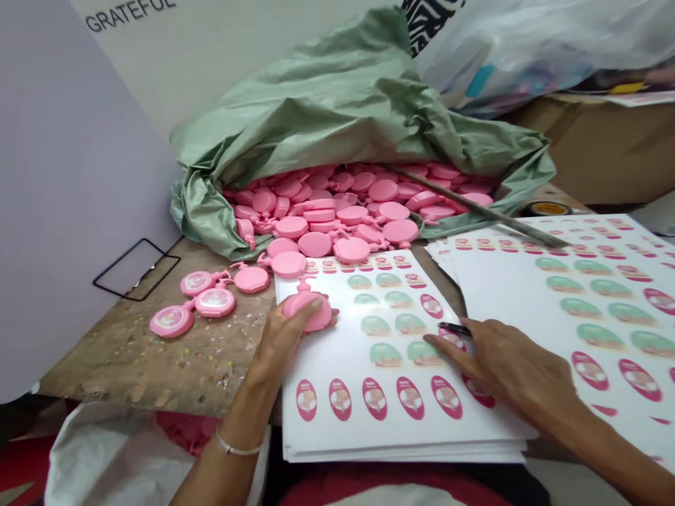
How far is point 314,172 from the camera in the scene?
58.6cm

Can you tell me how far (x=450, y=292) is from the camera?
0.418m

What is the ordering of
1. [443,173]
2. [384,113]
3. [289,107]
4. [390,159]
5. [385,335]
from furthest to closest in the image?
[443,173] > [390,159] > [384,113] > [289,107] > [385,335]

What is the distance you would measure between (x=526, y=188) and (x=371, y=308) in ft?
1.414

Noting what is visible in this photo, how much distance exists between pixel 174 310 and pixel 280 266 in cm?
21.5

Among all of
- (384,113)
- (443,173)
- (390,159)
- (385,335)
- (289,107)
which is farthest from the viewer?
(443,173)

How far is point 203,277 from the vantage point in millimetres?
385

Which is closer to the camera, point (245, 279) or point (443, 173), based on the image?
point (245, 279)

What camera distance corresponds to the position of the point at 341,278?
0.405 metres

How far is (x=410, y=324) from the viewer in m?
0.350

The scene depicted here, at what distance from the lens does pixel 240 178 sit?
0.472 meters

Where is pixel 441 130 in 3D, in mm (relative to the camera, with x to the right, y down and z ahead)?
(195, -319, 487)

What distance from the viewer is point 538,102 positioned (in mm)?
716

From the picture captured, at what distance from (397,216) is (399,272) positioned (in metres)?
0.168

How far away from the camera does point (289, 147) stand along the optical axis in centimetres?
39.7

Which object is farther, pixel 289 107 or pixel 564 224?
pixel 564 224

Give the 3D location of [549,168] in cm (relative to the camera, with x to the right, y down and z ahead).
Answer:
(38.7, -21.3, 52.2)

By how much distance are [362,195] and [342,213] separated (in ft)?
0.468

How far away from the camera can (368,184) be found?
1.887 feet

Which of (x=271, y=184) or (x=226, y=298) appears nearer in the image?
(x=226, y=298)

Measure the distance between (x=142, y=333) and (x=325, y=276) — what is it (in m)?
0.358

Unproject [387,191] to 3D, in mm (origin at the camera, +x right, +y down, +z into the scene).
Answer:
(109, -192, 557)

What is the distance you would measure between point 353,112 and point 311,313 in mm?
444
